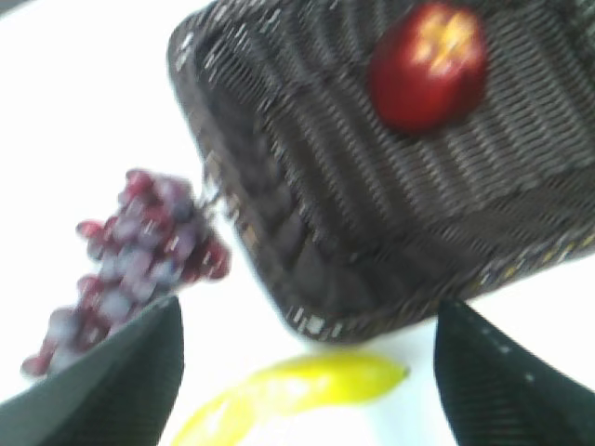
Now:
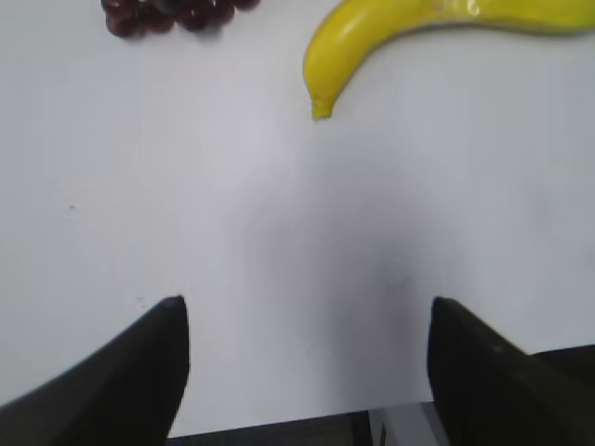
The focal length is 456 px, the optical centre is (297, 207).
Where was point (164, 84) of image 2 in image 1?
out of view
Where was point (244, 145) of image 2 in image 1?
out of view
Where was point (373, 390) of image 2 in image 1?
out of view
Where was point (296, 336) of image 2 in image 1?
out of view
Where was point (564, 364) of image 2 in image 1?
out of view
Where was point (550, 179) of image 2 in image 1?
out of view
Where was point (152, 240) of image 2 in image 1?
out of view
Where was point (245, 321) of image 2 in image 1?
out of view
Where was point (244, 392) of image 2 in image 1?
out of view
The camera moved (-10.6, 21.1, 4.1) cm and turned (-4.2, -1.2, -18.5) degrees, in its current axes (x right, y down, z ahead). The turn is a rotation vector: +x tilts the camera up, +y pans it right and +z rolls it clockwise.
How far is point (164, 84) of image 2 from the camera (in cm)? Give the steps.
Same point in image 1: out of view, so can't triangulate
Depth ≈ 28.5 cm
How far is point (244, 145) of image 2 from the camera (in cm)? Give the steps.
Same point in image 1: out of view, so can't triangulate
Depth ≈ 29.0 cm
